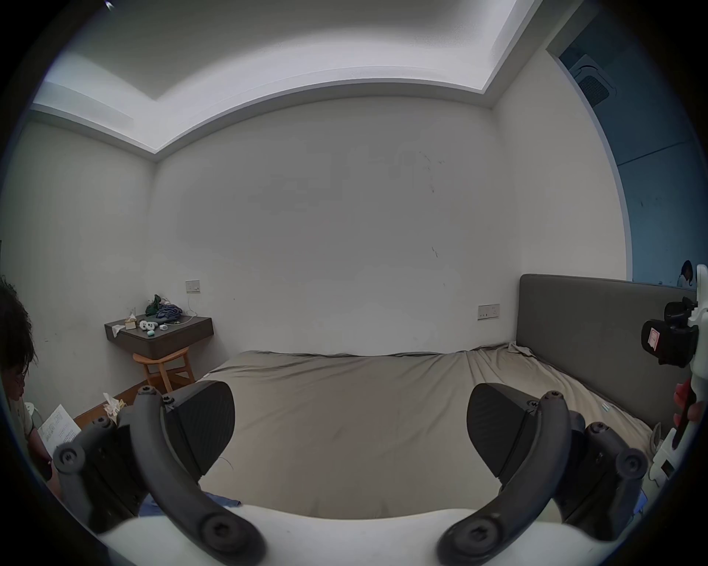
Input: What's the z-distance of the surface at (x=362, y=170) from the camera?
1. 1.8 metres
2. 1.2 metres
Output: 2
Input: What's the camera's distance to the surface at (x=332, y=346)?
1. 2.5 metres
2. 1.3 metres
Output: 2
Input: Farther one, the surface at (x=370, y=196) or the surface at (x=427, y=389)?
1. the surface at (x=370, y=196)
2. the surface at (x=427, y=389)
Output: 1
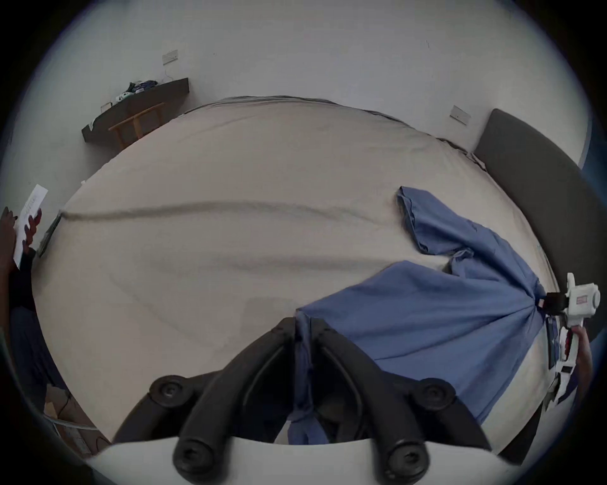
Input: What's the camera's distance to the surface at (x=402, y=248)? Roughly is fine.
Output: 0.2 metres
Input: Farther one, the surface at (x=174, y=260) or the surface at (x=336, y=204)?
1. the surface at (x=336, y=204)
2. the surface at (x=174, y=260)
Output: 1
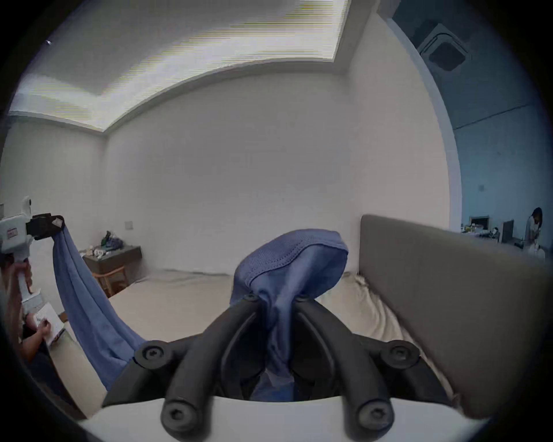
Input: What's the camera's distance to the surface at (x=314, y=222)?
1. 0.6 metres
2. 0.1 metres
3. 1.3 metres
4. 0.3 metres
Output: 3
